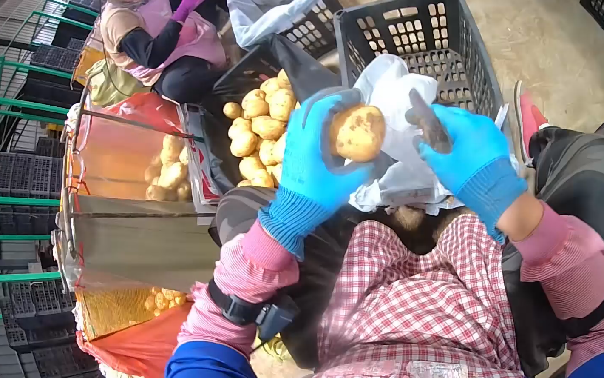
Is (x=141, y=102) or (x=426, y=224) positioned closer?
(x=426, y=224)

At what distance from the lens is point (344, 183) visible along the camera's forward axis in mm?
266

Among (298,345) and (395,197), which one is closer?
(298,345)

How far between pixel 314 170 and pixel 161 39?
2.928 ft

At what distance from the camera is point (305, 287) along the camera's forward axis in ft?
1.31

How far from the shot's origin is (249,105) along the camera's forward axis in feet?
2.62

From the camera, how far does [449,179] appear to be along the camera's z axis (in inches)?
8.63

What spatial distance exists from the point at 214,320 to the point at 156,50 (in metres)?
0.92

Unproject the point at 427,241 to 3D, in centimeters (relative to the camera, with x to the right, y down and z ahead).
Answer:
(35.2, 14.7, 67.0)

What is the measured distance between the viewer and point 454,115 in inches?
8.26

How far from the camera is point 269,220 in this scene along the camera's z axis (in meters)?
0.27

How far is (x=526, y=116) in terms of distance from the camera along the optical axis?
1.561 ft

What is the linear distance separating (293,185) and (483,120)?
19.9cm

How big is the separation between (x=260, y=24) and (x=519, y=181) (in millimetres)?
782

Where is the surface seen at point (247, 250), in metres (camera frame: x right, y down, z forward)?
(-0.062, 0.068, 0.282)

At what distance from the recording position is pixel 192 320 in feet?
0.97

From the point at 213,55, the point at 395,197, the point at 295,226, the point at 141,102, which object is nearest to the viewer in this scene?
the point at 295,226

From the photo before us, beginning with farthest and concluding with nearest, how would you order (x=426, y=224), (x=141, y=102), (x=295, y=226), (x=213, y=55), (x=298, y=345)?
(x=213, y=55), (x=141, y=102), (x=426, y=224), (x=298, y=345), (x=295, y=226)

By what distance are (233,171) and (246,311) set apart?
0.53 meters

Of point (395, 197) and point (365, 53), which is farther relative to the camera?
point (365, 53)

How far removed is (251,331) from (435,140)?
1.036 ft

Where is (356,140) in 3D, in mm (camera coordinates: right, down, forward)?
(52, -48, 251)

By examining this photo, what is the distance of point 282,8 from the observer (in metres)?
0.64
